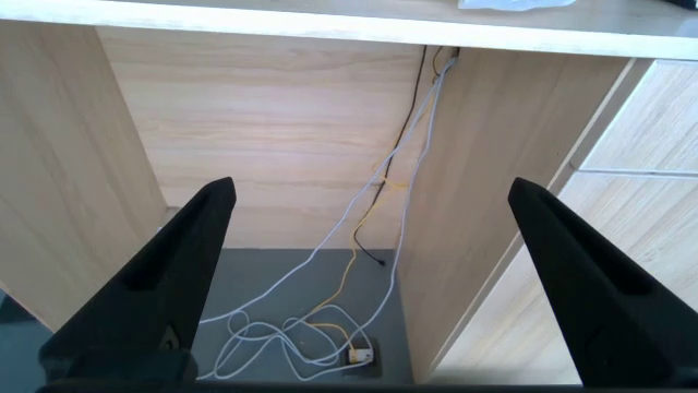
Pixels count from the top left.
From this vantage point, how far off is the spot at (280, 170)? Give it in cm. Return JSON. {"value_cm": 103.2}
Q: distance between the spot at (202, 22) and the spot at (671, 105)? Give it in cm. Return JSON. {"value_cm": 40.7}
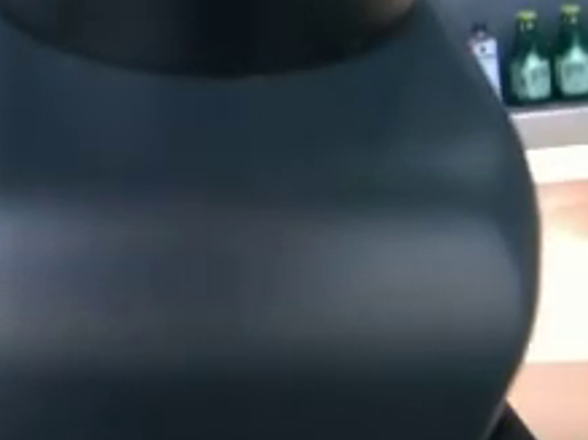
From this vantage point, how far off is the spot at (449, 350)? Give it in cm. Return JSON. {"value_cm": 6.1}
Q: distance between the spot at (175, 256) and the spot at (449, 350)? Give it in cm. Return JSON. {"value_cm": 1.9}
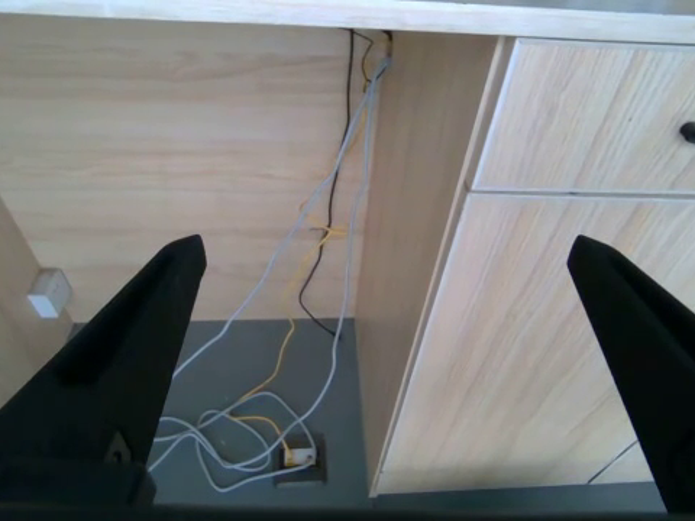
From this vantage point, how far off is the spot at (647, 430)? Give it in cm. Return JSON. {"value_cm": 9.7}
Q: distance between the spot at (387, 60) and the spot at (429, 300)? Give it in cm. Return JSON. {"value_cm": 45.3}
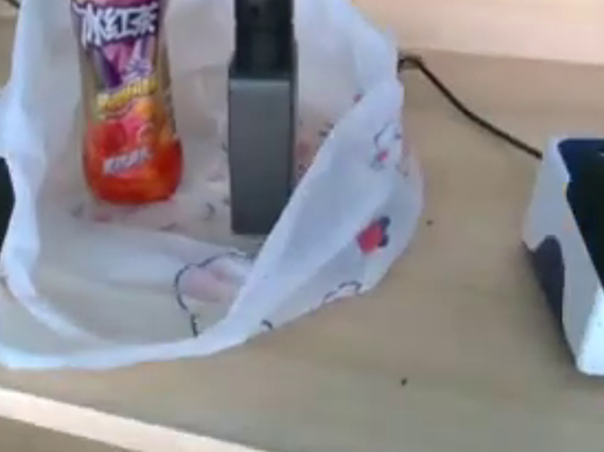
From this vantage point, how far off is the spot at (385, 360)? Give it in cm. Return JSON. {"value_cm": 36.1}
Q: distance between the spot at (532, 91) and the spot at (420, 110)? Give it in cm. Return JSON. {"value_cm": 11.5}
